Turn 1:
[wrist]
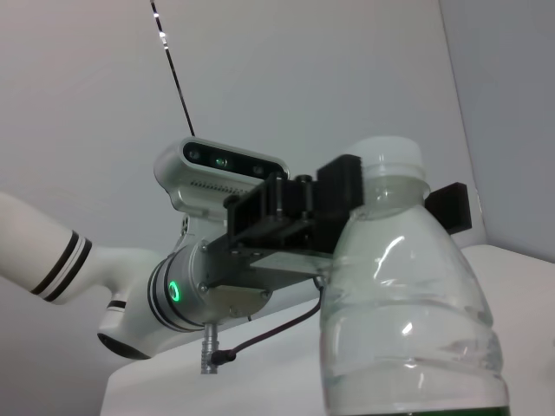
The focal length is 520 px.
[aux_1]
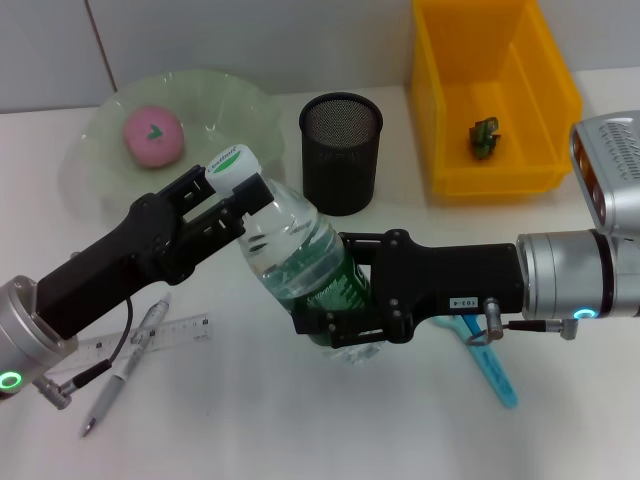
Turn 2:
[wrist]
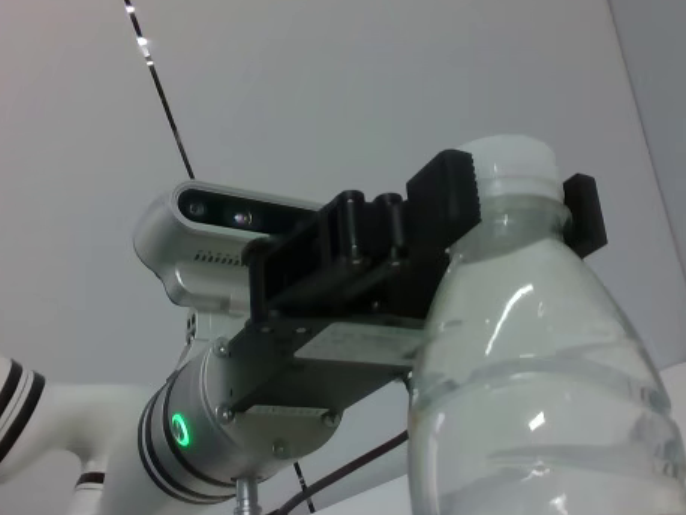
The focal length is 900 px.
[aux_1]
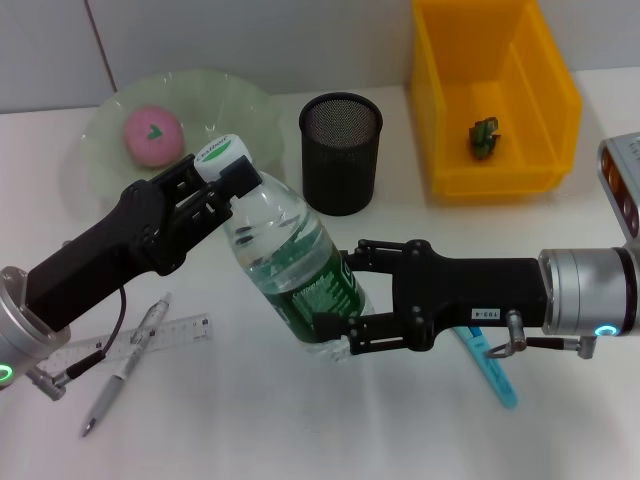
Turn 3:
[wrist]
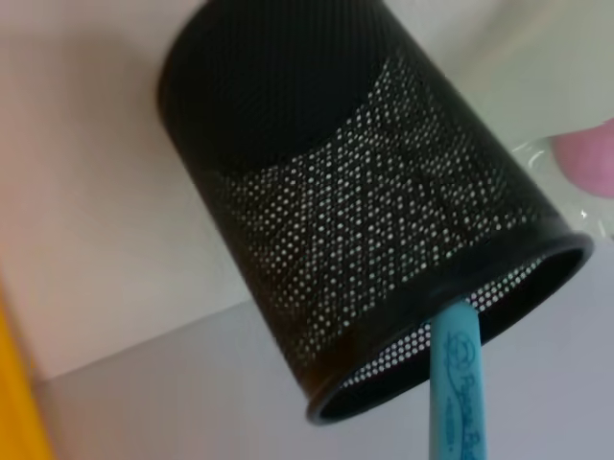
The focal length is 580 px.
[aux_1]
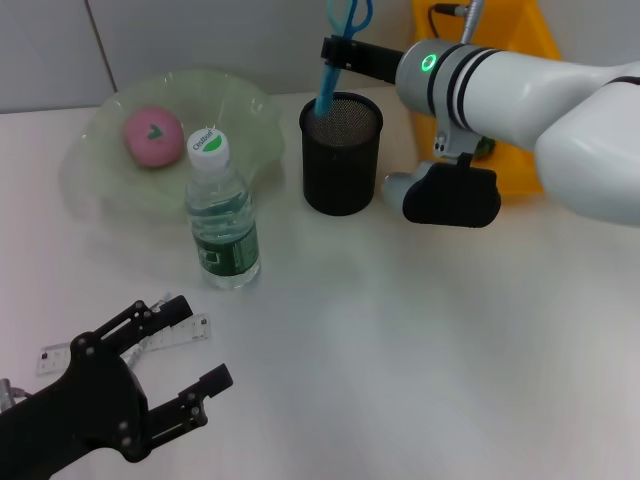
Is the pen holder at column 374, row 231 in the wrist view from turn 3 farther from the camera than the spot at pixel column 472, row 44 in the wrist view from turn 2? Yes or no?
no
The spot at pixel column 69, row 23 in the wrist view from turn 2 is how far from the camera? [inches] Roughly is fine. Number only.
29
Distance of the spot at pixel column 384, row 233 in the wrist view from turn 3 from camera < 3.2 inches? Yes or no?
no
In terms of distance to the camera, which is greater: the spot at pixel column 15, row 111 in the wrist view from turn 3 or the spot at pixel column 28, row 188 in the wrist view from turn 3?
spot at pixel column 28, row 188 in the wrist view from turn 3
